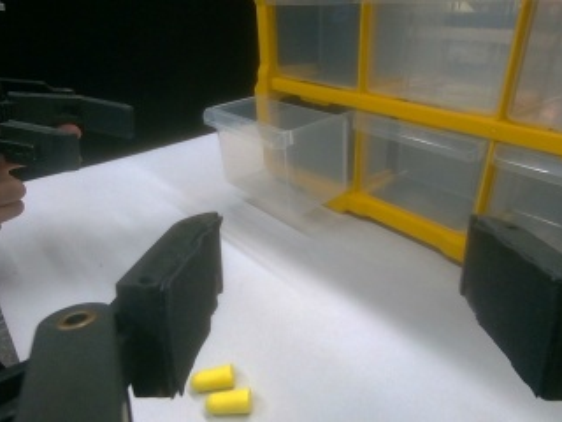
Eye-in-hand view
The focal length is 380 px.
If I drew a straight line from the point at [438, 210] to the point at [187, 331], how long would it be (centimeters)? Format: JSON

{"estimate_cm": 28.3}

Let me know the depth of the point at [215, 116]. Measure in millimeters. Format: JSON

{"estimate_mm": 362}

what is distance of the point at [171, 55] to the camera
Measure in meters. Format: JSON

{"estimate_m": 0.603}

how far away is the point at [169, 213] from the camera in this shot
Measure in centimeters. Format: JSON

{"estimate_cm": 41.0}

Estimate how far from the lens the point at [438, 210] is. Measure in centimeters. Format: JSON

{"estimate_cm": 31.4}

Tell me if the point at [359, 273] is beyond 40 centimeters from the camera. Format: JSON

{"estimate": false}

